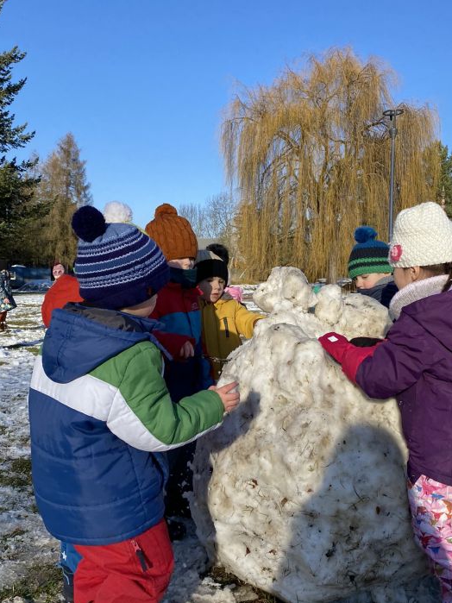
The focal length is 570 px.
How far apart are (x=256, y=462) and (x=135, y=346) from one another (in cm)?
74

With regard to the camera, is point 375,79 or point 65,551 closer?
point 65,551

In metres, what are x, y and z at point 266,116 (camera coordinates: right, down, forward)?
(1.34, -5.95, 18.57)

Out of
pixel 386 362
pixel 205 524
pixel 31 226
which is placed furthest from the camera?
pixel 31 226

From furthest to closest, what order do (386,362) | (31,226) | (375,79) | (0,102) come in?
1. (31,226)
2. (0,102)
3. (375,79)
4. (386,362)

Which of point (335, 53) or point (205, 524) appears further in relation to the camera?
point (335, 53)

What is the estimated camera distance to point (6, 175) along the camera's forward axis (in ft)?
70.9

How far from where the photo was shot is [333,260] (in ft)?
60.2

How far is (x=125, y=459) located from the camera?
1837 mm

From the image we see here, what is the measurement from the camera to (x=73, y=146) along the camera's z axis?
48402mm

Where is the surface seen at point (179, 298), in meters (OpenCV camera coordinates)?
(-0.25, -0.02, 3.07)

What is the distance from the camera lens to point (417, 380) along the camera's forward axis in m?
2.00

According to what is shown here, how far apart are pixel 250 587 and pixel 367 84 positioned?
18.6 metres

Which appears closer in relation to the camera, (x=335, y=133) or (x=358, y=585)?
(x=358, y=585)

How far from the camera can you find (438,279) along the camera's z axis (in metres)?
2.05

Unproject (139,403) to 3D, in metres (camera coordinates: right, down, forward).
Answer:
(-0.27, 0.31, 1.76)

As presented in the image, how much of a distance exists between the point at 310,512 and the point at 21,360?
242 inches

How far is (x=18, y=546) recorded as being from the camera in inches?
108

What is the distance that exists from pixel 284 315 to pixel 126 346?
3.23 feet

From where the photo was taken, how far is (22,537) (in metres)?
2.84

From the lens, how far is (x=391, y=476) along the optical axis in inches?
82.4

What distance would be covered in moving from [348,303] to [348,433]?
2.41 ft

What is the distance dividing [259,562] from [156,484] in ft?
2.01
